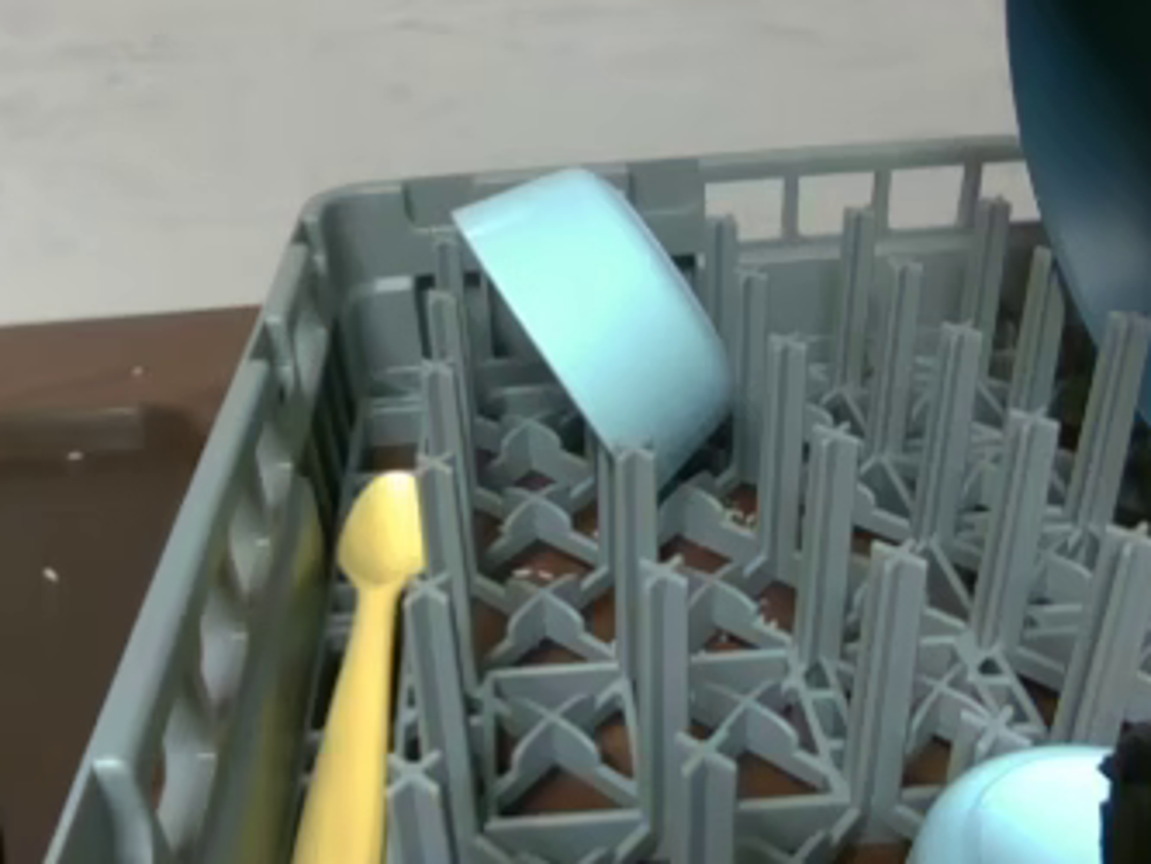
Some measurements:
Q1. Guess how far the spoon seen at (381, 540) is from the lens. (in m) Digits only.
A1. 0.367

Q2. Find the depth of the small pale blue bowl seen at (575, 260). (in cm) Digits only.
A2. 34.9

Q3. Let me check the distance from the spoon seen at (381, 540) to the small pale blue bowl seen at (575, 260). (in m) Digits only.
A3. 0.110

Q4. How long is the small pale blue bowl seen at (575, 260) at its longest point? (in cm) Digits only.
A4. 10.4

